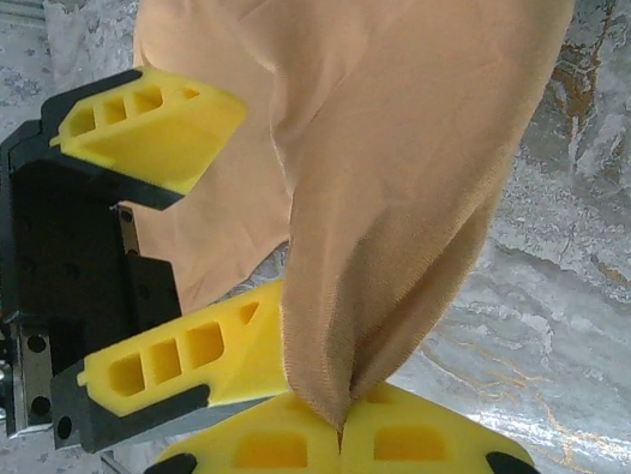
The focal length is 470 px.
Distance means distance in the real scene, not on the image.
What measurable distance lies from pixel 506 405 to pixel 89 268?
19.5cm

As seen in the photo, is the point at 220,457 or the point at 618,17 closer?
the point at 220,457

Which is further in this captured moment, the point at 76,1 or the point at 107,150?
the point at 76,1

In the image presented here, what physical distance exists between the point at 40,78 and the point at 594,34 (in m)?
0.840

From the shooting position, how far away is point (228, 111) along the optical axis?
16.9 centimetres

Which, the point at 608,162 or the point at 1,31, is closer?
the point at 608,162

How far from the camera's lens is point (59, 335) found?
0.168m

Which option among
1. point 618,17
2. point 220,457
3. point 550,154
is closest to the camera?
point 220,457

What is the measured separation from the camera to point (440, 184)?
9.8cm

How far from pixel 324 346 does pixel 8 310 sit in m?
0.129

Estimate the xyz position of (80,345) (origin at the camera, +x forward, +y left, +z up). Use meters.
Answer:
(0.168, 0.082, -0.038)

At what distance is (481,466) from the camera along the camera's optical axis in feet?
0.194

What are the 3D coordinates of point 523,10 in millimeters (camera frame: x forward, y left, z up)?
(128, -59, 64)

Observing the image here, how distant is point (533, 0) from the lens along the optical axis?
0.128m

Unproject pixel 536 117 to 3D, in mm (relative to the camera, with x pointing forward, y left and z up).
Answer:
(193, -94, 51)

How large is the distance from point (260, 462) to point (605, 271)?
0.169 metres

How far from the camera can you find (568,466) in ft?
0.668

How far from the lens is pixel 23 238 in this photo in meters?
0.165

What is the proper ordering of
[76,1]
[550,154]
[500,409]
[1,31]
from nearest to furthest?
[550,154] < [500,409] < [76,1] < [1,31]

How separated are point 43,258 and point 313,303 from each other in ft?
0.415

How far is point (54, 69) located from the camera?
2.318ft

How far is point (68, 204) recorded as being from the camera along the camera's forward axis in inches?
7.33

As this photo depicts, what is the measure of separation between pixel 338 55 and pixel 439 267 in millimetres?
125
